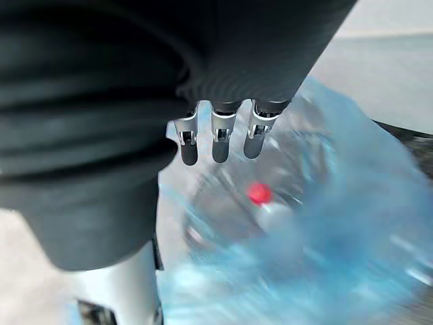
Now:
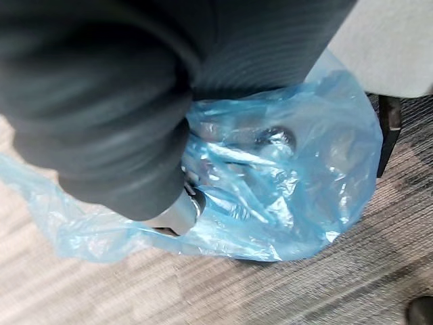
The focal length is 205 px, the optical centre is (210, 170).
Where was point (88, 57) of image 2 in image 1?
on the gripper
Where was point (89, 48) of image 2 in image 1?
on the gripper
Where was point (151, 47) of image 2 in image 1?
on the gripper
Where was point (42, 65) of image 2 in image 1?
on the gripper
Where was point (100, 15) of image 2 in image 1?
on the gripper
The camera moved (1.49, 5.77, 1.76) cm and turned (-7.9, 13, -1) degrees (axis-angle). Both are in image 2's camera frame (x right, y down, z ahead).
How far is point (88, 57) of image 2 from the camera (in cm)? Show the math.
Same point in image 1: it moves with the camera, so can't triangulate
Estimated depth ~ 3.7 cm
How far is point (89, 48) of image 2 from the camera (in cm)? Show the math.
Same point in image 1: it moves with the camera, so can't triangulate
Estimated depth ~ 3.7 cm
